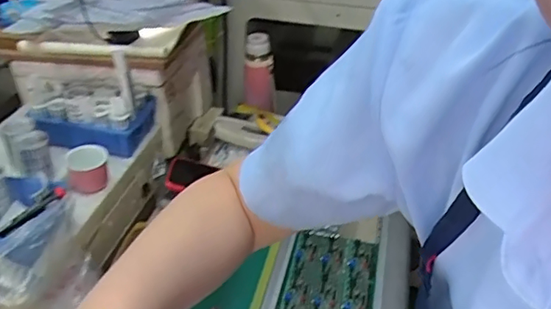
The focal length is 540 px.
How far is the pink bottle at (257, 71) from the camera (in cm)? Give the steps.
Opposite edges: (259, 32), (259, 109)
True size ≈ 17.5 cm
Size in the image = 109 - 32 = 77 px
Distance = focal length * true size / size in the image = 540 * 17.5 / 77 = 122.7 cm
